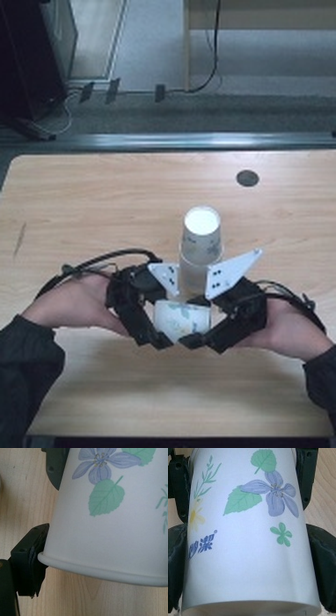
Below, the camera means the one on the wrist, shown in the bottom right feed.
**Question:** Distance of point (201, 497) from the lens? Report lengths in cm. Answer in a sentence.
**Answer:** In camera coordinates, point (201, 497) has a depth of 7.3 centimeters.

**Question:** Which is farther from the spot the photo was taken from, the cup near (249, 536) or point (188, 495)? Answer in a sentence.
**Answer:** Of the cup near (249, 536) and point (188, 495), the more distant from the viewpoint is point (188, 495).

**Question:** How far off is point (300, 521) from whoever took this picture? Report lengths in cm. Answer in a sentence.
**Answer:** Point (300, 521) is at a depth of 7.7 centimeters.

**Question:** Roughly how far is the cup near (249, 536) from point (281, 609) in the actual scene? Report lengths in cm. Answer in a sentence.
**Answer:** Taking depth into account, the cup near (249, 536) and point (281, 609) are 2.9 centimeters apart.

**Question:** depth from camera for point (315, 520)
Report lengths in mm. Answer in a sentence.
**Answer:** The camera is separated from point (315, 520) by 202 millimeters.

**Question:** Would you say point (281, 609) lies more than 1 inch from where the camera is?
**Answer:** yes

